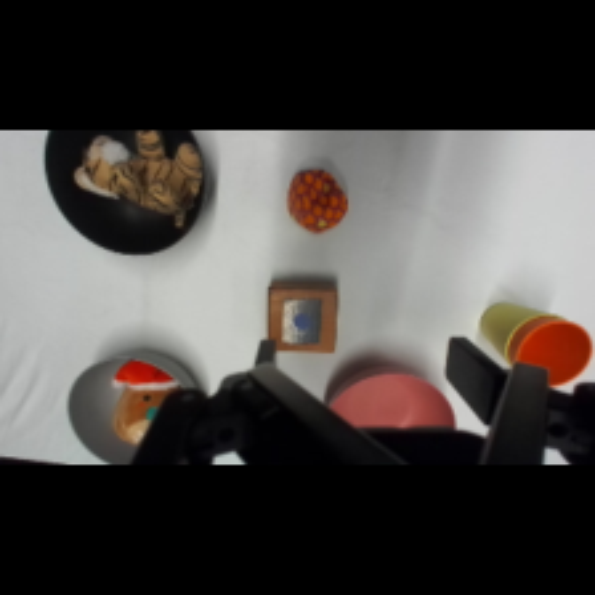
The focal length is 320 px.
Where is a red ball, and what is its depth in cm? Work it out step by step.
Location: (317, 200)
Opposite edges: (317, 171), (317, 232)
Size in the image = 232 - 171 = 61 px
True size ~ 6.9 cm
Distance from the camera = focal length * true size / size in the image = 320 * 6.9 / 61 = 36.2 cm
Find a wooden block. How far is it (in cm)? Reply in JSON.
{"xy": [304, 317], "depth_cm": 41.3}
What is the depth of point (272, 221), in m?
0.421
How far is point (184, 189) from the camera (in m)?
0.381
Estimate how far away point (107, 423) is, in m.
0.470
